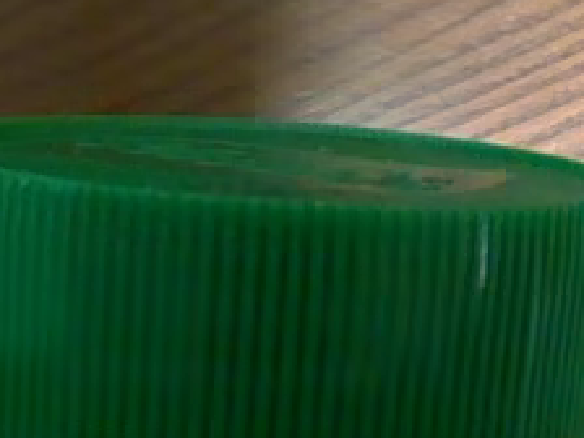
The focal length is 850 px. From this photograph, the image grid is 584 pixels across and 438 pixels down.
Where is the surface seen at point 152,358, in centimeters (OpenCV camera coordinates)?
(-1.0, 0.9, 5.6)

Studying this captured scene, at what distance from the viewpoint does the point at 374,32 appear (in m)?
0.145

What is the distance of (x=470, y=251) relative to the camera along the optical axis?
0.060 metres

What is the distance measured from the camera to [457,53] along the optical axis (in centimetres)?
14.8

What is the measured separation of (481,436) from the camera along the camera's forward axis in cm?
6.3

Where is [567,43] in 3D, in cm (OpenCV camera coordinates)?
(4.7, -3.0, 15.1)

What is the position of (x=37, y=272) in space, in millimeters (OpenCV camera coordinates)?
(-18, 4, 58)

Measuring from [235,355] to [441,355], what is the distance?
15mm

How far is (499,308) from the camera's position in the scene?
0.203 ft

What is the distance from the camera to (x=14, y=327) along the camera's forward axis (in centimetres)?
5.9

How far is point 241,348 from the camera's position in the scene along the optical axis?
2.22 inches

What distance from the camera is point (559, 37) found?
0.151 m

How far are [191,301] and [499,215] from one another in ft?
0.073

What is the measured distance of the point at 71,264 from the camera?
5.7 centimetres
